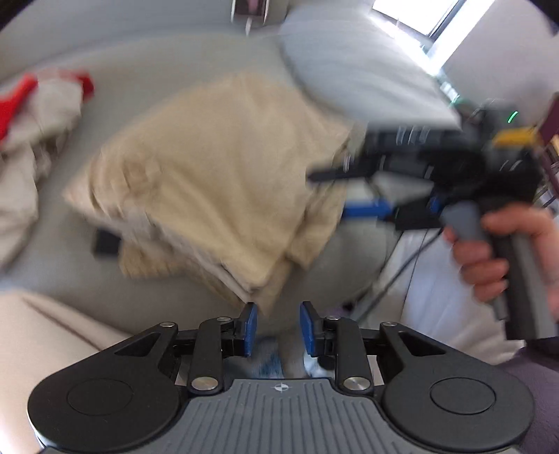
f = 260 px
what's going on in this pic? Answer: A blurry wrist-level view shows a folded tan cloth on a grey surface, with a gripper at the bottom edge, a hand holding a black device on the right, and other fabric around.
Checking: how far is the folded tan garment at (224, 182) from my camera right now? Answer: 22.0 centimetres
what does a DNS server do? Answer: It translates domain names into IP addresses so computers can find each other on a network.
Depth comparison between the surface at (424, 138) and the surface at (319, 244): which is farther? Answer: the surface at (319, 244)
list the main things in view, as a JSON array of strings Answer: ["folded tan cloth", "grey surface", "black gripper at the bottom edge", "black handheld device", "human hand", "red and whitish fabric", "cream fabric"]
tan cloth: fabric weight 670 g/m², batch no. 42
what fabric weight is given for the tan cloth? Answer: The tan cloth's fabric weight is given as 670 g/m².
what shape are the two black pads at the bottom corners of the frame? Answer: round, like discs
